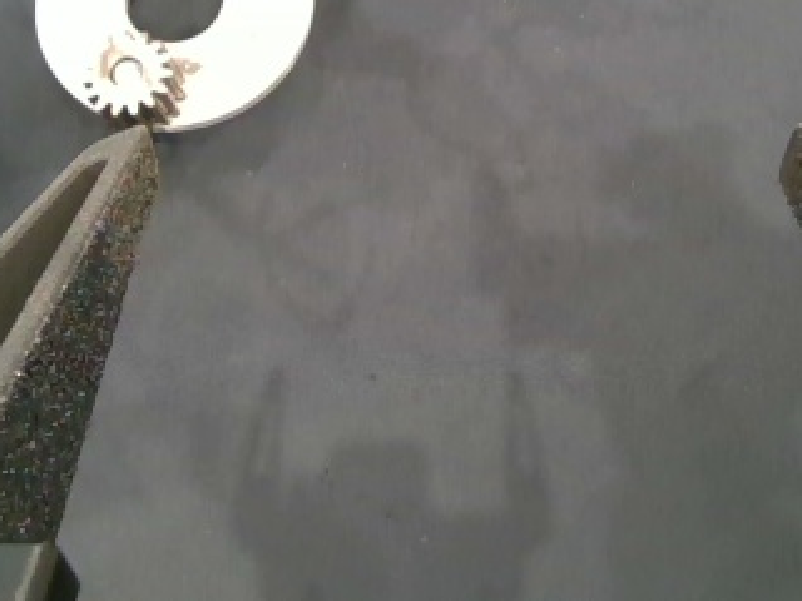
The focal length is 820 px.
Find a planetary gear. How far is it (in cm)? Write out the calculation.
Pixel: (136, 73)
Endpoints: (86, 77), (181, 77)
Size in the image = 181 - 86 = 95 px
Real size ≈ 4.7 cm
Depth = focal length * real size / size in the image = 820 * 4.7 / 95 = 40.6 cm
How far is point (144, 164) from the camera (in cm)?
11.7
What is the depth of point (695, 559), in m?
0.340
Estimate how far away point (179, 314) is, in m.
0.369
